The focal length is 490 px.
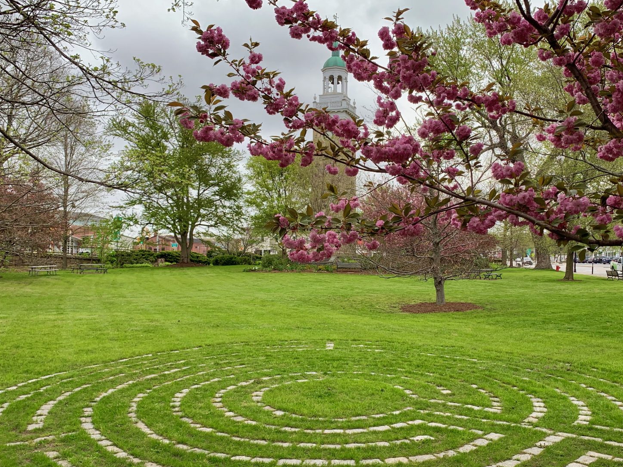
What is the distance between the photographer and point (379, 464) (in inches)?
183

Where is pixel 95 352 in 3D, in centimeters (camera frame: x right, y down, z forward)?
(-425, 238, 1007)

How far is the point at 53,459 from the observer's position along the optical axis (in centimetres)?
496

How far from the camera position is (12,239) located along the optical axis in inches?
297

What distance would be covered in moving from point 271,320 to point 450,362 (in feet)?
21.9

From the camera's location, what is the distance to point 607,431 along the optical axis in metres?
5.28

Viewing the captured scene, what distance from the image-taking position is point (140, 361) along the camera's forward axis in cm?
931

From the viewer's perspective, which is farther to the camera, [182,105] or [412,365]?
[412,365]

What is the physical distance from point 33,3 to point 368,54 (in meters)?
3.38

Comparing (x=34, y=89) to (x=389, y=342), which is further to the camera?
(x=389, y=342)

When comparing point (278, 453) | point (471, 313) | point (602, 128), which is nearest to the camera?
point (602, 128)

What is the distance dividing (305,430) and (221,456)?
1.08 metres

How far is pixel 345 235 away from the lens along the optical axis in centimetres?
398

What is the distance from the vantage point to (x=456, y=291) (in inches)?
915

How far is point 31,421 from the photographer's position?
6.15m

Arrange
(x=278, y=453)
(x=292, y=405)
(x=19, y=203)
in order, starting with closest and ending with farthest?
1. (x=278, y=453)
2. (x=292, y=405)
3. (x=19, y=203)

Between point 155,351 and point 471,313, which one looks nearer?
point 155,351

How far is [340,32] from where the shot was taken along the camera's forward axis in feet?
14.6

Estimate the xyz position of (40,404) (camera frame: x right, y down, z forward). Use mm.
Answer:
(-3617, 2300, 6822)

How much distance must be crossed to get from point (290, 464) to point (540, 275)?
34835 mm

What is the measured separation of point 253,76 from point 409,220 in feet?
6.59

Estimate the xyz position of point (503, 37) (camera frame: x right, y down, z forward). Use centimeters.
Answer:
(164, -167, 418)

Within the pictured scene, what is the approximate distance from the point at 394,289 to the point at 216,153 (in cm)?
2558
